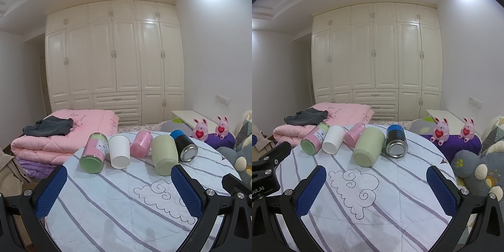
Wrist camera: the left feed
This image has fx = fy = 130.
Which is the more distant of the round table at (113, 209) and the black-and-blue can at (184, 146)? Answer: The black-and-blue can.
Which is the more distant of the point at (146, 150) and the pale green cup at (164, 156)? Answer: The point at (146, 150).
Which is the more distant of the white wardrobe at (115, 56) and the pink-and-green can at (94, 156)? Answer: The white wardrobe.
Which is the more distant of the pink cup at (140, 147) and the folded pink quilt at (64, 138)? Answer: The folded pink quilt.
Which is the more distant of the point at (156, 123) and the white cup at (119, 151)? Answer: The point at (156, 123).
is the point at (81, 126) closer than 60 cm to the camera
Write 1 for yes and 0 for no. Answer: 0
